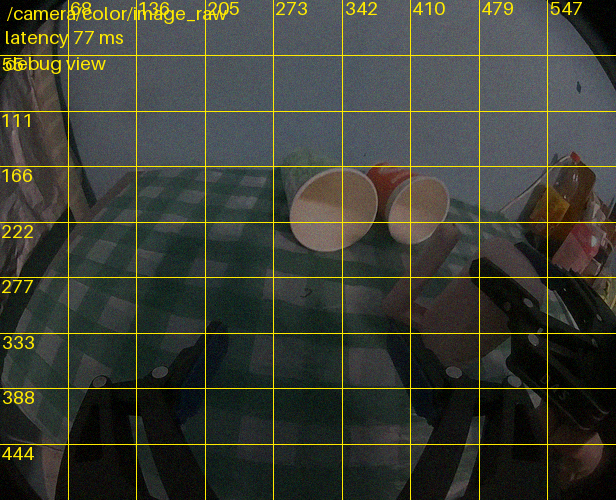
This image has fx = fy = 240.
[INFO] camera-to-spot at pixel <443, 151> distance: 33cm
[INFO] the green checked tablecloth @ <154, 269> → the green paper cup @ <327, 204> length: 20cm
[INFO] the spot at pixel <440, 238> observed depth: 14cm
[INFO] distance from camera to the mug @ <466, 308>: 13cm
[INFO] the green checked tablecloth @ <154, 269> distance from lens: 18cm
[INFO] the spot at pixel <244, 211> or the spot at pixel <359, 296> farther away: the spot at pixel <244, 211>
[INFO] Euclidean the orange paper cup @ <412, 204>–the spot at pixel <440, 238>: 16cm
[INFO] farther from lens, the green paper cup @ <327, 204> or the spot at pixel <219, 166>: the spot at pixel <219, 166>
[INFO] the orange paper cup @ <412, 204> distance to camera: 28cm
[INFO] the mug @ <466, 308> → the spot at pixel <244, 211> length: 24cm
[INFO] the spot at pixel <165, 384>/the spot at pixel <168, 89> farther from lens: the spot at pixel <168, 89>
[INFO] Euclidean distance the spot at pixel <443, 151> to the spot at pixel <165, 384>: 45cm
